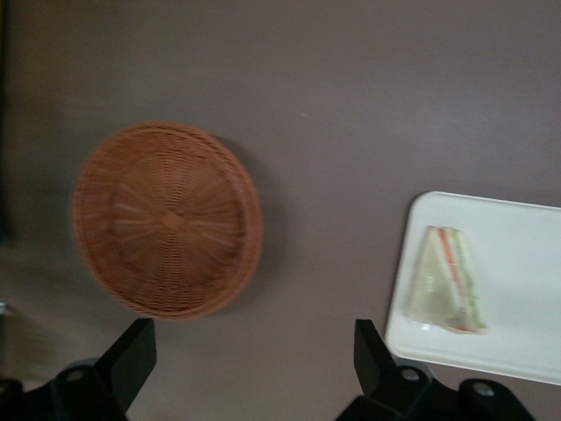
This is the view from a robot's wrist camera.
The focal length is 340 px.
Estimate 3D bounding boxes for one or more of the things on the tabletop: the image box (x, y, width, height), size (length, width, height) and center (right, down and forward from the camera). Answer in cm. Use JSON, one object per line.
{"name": "brown wicker basket", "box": [73, 123, 190, 196], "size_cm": [28.3, 27.9, 5.5], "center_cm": [-16.6, 1.7, 51.8]}

